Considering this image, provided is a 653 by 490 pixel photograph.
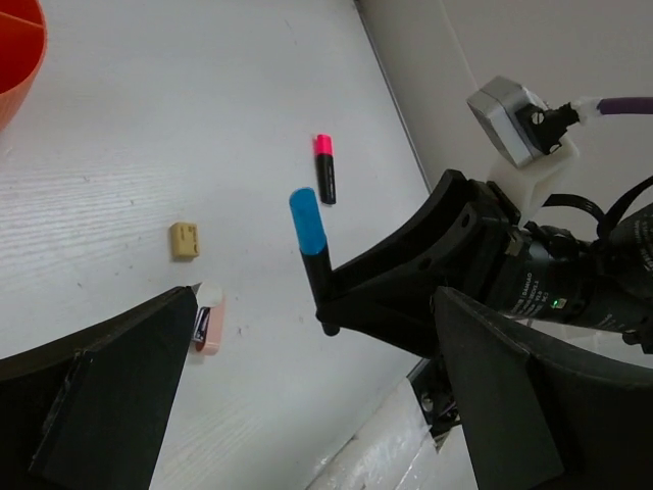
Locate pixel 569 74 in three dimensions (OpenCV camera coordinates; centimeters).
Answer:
(42.3, -31.1, 69.5)

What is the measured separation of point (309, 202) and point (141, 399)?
14.4 centimetres

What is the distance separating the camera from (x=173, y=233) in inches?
15.08

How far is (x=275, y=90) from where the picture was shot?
1.835ft

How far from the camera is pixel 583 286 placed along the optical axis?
0.767ft

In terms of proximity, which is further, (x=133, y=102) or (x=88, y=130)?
(x=133, y=102)

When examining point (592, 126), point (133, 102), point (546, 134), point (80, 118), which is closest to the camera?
point (546, 134)

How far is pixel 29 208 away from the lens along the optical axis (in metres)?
0.304

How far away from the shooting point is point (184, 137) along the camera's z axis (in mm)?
426

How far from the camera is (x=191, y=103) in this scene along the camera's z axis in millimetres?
446

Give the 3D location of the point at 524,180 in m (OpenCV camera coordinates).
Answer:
(0.104, -0.037, 0.211)

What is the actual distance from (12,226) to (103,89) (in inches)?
6.21

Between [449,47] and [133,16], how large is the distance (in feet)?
2.011

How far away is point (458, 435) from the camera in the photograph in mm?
663

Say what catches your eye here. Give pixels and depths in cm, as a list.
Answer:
- tan eraser (185, 240): 38.2 cm
- pink-capped marker (324, 168): 57.3 cm

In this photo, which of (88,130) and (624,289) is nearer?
(624,289)

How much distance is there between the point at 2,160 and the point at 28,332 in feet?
0.432

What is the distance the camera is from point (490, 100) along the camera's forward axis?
0.676ft
